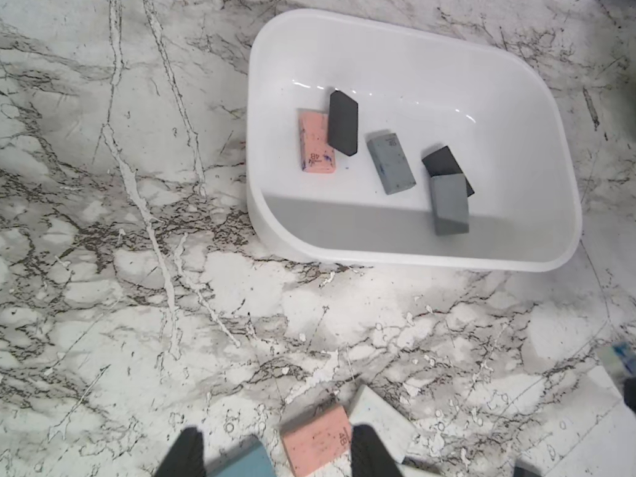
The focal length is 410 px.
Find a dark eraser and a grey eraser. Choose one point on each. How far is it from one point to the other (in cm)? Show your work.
Dark eraser: pixel (341, 110), depth ~ 31.9 cm
Grey eraser: pixel (387, 151), depth ~ 32.5 cm
Difference in the image plane ~ 4.7 cm
Depth difference = 32.5 - 31.9 = 0.6 cm
Total distance = sqrt(difference in the image plane**2 + depth difference**2) = sqrt(4.7**2 + 0.6**2) = 4.7 cm
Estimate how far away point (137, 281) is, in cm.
26.0
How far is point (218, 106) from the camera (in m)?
0.309
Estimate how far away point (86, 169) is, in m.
0.271
